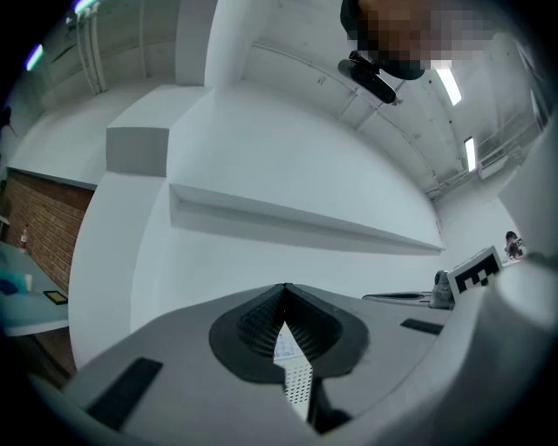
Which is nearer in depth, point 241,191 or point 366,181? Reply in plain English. From the camera's viewpoint, the closer of point 241,191 and point 366,181 is point 241,191.
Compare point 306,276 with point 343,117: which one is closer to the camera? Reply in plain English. Depth-wise, of point 306,276 and point 343,117, the nearer is point 306,276.
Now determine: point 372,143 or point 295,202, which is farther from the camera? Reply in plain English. Between point 372,143 and point 295,202, the one lying at greater depth is point 372,143.
